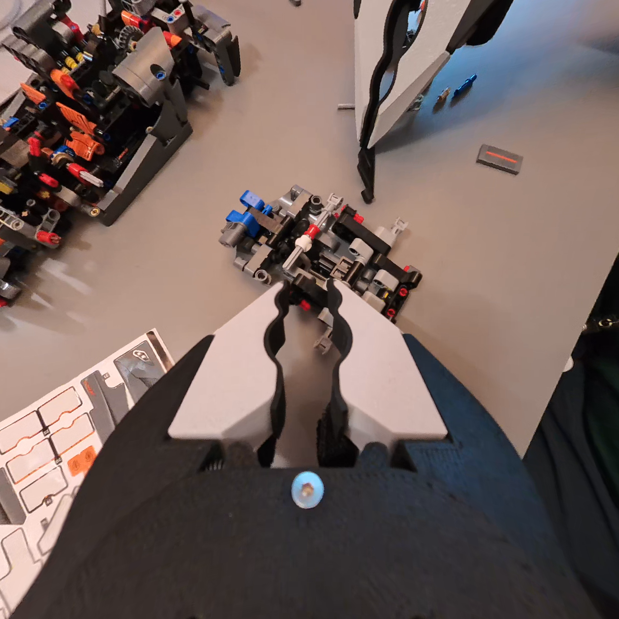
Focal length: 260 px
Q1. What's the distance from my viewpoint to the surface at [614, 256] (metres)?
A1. 0.183

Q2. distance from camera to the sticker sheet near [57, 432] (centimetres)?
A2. 15.5

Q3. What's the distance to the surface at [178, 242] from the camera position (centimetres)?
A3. 18.5

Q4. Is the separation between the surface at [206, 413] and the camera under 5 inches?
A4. Yep.

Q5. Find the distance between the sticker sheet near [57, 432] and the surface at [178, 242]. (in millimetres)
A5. 137

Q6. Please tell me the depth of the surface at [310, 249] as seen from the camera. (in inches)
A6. 6.6

